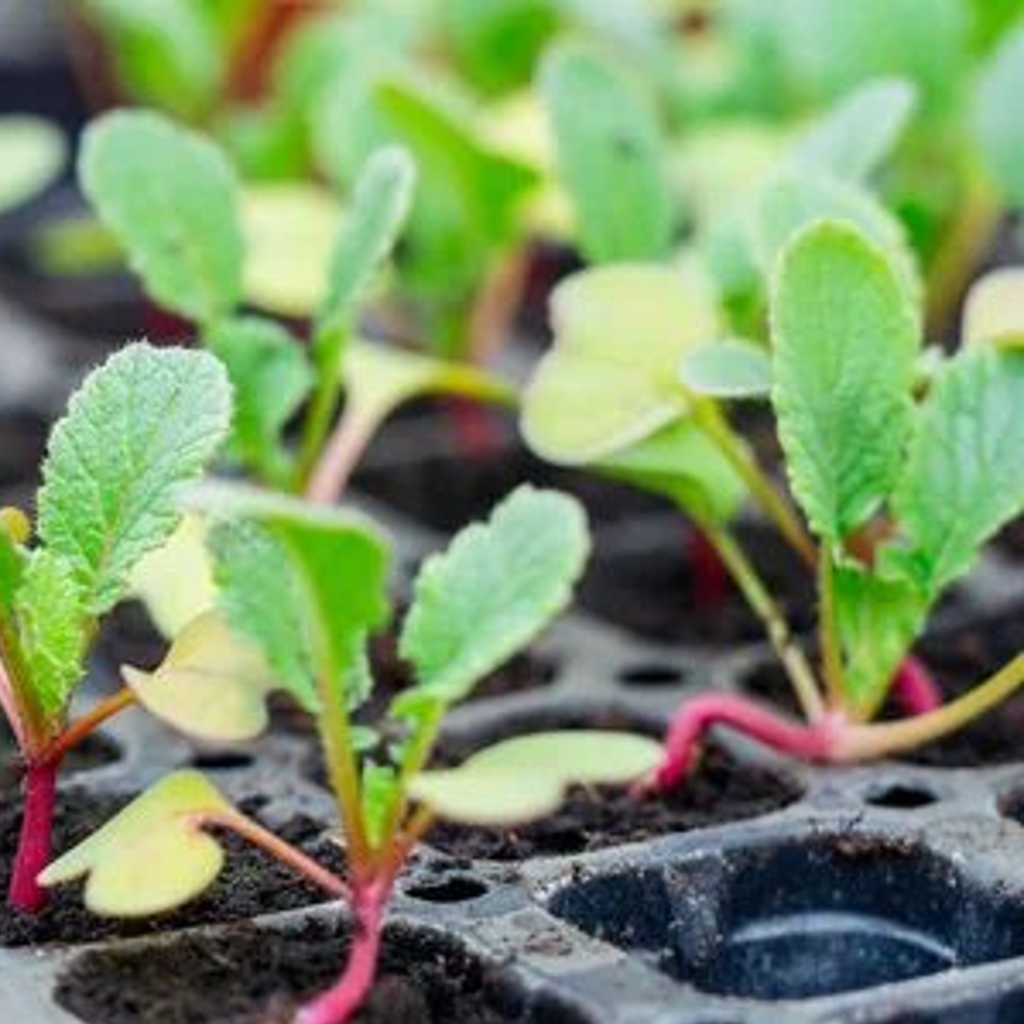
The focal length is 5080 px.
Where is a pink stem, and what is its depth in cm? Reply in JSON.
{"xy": [748, 724], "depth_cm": 47.1}
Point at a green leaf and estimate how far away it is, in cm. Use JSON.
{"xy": [840, 375], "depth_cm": 44.7}
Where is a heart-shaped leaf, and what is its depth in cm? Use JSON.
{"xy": [532, 775], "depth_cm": 39.1}
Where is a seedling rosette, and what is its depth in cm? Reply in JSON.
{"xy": [330, 676], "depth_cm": 40.3}
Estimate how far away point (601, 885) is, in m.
0.444
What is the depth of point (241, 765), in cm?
48.1
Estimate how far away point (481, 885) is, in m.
0.440
